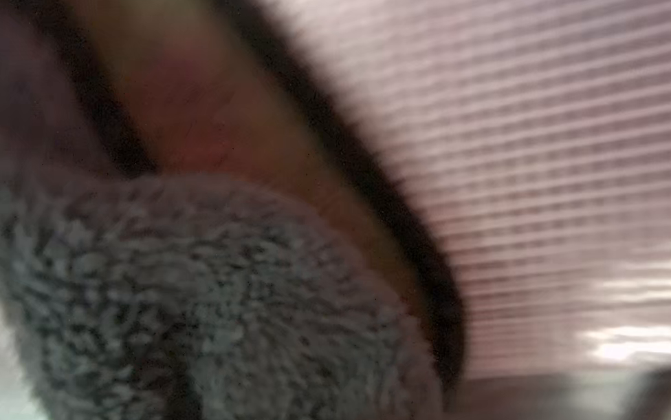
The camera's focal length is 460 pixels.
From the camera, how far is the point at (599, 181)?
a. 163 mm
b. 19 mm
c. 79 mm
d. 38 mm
c
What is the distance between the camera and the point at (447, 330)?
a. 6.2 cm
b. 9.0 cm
b
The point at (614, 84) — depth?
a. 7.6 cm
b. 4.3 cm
a
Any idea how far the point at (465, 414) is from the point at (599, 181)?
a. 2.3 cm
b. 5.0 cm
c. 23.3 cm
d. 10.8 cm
b
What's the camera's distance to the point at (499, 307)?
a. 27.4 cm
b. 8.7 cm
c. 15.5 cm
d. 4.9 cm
b
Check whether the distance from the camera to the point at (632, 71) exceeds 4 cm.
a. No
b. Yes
b
